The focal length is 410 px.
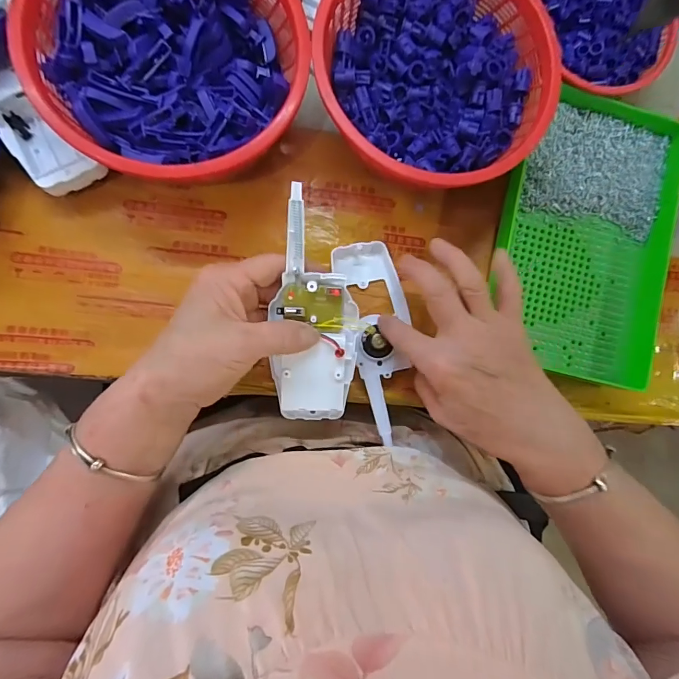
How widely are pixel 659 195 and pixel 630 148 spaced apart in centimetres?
5.1

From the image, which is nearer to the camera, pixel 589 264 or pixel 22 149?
pixel 22 149

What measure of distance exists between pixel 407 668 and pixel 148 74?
38.7 cm

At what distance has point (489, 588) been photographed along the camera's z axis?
0.621 ft

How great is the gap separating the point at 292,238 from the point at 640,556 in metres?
0.317

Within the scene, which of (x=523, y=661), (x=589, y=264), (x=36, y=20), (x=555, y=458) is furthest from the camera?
(x=589, y=264)

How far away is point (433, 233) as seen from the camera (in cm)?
36.2

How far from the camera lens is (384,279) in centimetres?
35.7

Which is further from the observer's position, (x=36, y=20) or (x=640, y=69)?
(x=640, y=69)

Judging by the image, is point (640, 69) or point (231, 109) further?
point (640, 69)

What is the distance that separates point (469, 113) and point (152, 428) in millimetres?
332

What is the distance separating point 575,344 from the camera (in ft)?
1.164

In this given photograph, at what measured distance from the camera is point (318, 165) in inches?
14.20

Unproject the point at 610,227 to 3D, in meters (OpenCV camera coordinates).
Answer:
(0.248, -0.102, 0.360)

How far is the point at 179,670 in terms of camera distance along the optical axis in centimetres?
16.6

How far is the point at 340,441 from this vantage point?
0.342 m

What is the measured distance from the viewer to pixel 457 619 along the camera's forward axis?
0.182 metres

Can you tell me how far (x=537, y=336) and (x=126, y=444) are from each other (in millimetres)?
328

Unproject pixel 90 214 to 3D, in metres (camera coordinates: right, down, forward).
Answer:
(-0.200, -0.101, 0.348)

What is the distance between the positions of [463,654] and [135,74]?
15.54 inches

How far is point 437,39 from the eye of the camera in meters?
0.315

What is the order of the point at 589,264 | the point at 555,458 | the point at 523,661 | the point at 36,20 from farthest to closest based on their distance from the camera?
the point at 589,264
the point at 36,20
the point at 555,458
the point at 523,661

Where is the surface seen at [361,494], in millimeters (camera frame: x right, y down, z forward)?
(16, 106, 276)
